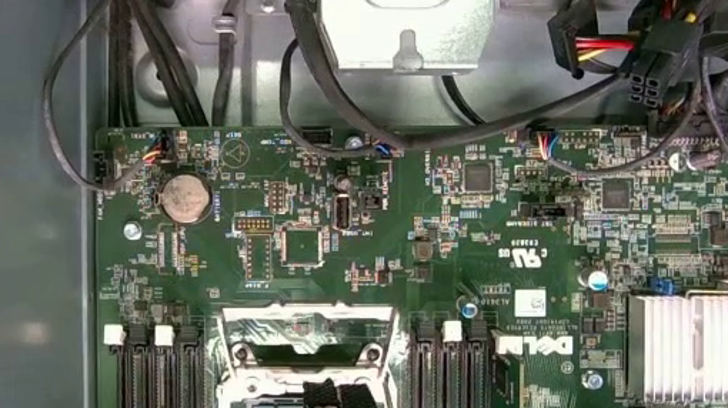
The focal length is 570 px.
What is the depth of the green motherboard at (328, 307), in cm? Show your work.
Real size ~ 22.8 cm
Endpoints: (98, 300), (633, 318)
Apparent size = sqrt((633 - 98)**2 + (318 - 300)**2) = 535 px
Depth = focal length * real size / apparent size = 570 * 22.8 / 535 = 24.3 cm
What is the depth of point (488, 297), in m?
0.24
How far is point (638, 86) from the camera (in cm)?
15.2
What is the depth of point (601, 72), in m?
0.22
